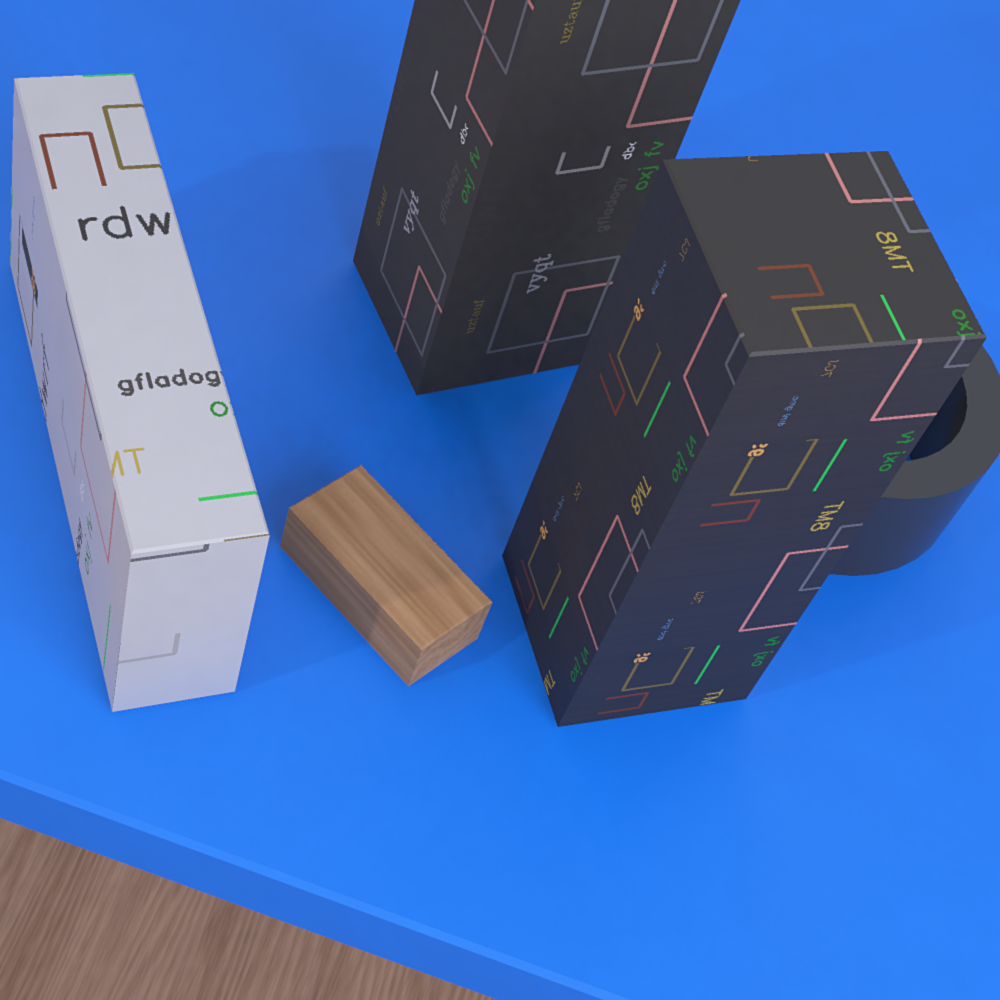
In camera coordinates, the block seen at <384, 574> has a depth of 59.0 cm.
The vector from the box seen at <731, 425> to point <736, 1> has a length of 15.6 cm.
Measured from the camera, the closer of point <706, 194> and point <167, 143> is point <706, 194>.
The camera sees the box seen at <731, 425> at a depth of 47.5 cm.
